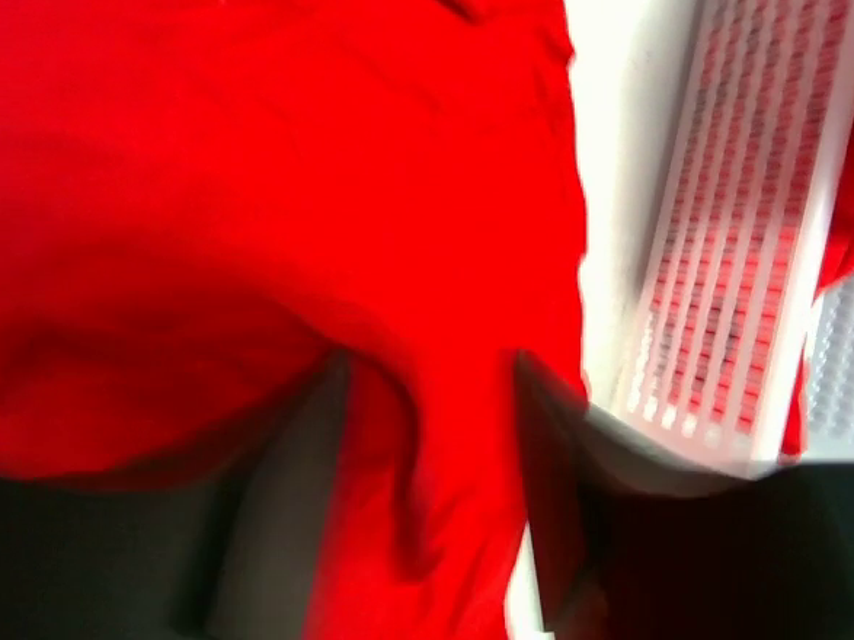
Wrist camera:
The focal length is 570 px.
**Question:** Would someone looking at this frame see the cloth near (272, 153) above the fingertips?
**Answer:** yes

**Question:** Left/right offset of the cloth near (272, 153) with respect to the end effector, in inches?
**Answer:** left: 2 inches

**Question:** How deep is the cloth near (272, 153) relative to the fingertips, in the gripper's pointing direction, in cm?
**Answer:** 8 centimeters

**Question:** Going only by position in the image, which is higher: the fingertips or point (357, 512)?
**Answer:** the fingertips

